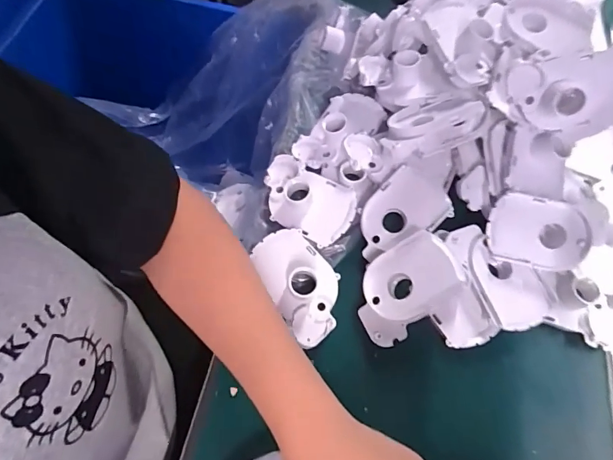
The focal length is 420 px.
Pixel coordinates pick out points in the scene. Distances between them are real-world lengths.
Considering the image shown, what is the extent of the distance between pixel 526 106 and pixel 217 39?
0.614 m

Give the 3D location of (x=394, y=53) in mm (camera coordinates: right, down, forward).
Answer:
(91, -182, 414)

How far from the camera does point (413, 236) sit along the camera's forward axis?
1.262ft

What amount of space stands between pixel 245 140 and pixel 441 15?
18.98 inches

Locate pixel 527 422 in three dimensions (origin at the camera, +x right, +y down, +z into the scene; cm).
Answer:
(19.2, 16.7, 37.4)

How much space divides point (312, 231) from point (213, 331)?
135 millimetres

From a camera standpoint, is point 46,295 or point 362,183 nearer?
point 46,295

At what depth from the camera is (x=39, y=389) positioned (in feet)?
0.769

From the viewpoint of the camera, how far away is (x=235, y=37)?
736mm

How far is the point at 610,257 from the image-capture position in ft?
1.321

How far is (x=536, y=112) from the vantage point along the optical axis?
0.375 m

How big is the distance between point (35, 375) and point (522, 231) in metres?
0.389

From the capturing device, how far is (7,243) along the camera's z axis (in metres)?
0.210

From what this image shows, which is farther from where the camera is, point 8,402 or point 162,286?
point 162,286

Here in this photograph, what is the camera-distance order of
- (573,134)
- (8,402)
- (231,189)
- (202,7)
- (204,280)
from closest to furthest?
(8,402) < (204,280) < (573,134) < (231,189) < (202,7)

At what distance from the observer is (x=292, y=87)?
0.490 m

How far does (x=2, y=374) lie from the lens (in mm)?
219

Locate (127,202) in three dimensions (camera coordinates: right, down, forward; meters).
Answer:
(-0.116, -0.019, 0.271)

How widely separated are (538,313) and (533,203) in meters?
0.100

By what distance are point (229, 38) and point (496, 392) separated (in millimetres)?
693

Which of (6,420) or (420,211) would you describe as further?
(420,211)

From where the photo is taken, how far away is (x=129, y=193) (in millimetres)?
266

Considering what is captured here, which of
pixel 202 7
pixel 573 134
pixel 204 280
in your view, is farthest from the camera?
pixel 202 7
